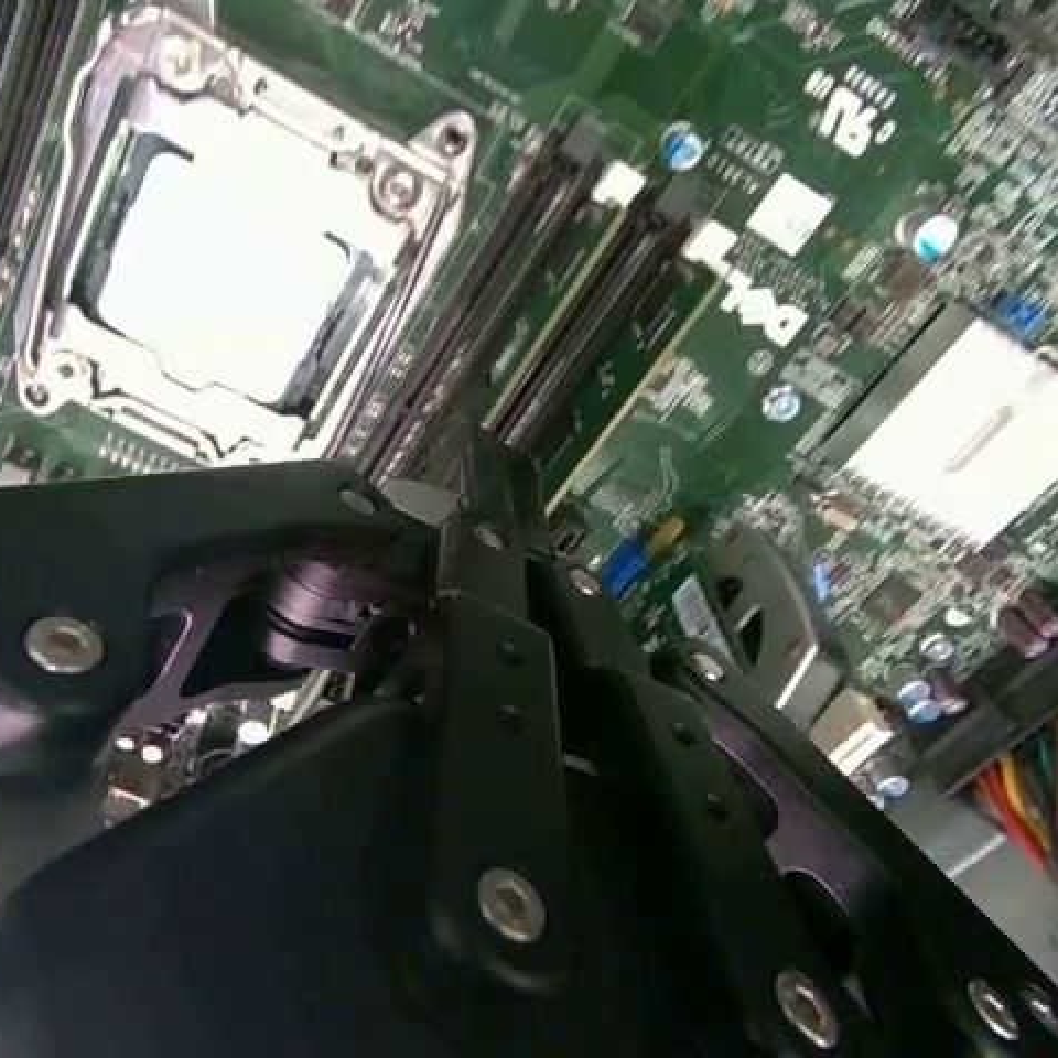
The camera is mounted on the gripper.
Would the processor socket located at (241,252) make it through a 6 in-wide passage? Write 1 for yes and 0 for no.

1

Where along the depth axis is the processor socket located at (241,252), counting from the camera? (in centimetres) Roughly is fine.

18

